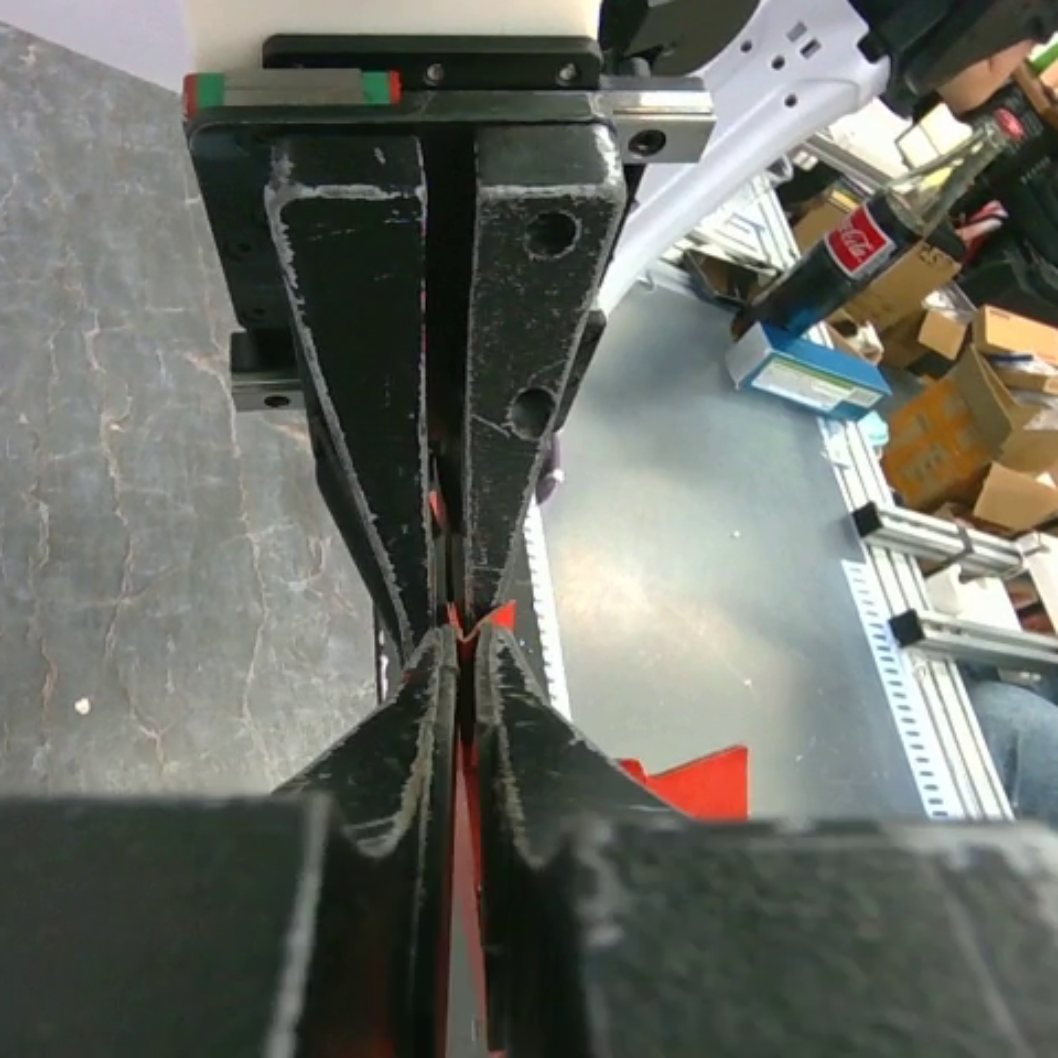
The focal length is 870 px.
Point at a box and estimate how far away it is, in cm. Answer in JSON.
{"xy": [774, 362], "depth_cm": 80.6}
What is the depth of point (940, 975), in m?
0.030
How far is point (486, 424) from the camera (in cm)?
14.7
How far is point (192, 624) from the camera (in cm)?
44.1
